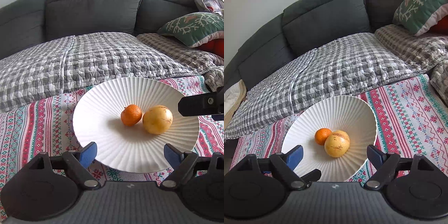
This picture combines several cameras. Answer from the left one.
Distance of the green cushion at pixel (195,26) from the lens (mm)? Approximately 400 millimetres
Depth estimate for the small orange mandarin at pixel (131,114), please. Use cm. Approximately 21.8 centimetres
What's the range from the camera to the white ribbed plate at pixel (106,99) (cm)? Approximately 25.6 centimetres
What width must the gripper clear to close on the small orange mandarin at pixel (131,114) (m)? Approximately 0.038 metres
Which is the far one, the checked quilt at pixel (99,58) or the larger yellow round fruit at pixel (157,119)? The checked quilt
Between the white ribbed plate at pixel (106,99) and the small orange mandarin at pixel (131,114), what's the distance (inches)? Approximately 2.7 inches
